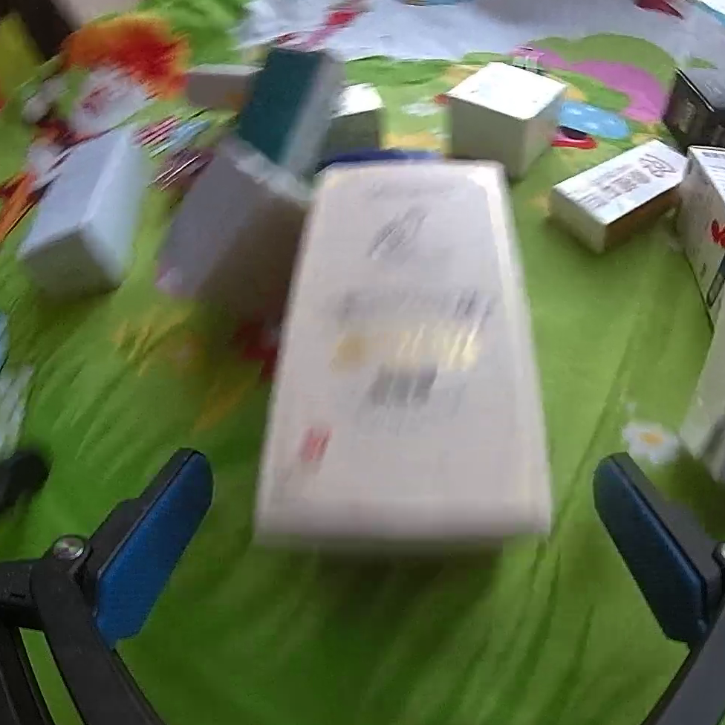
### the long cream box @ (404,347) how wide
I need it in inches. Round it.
2 inches

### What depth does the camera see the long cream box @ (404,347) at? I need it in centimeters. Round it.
9 centimeters

